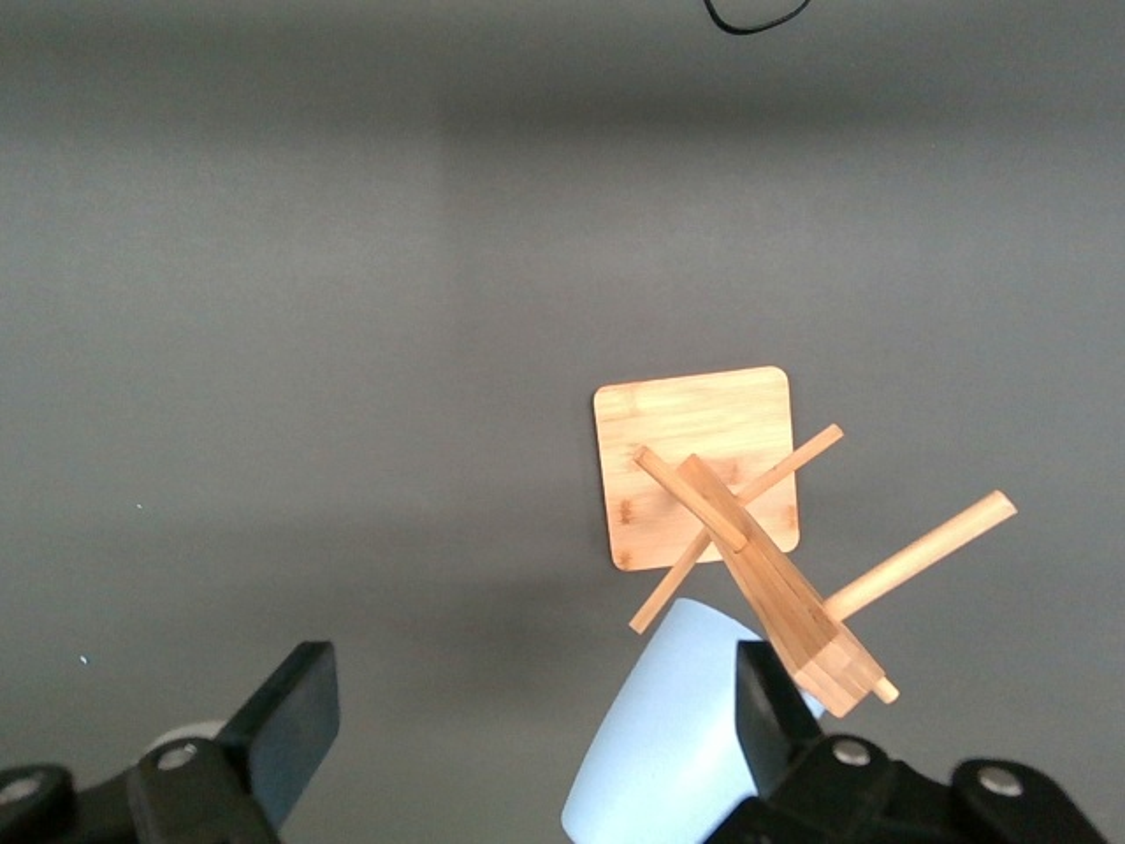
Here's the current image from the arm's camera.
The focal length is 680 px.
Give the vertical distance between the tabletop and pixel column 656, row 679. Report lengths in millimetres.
roughly 309 millimeters
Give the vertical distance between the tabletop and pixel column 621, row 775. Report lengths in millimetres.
roughly 328 millimeters
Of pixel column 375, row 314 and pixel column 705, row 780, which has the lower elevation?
pixel column 375, row 314
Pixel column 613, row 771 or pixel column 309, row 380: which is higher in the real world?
pixel column 613, row 771
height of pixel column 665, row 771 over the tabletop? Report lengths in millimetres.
roughly 335 millimeters
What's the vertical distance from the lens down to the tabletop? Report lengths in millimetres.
roughly 574 millimeters
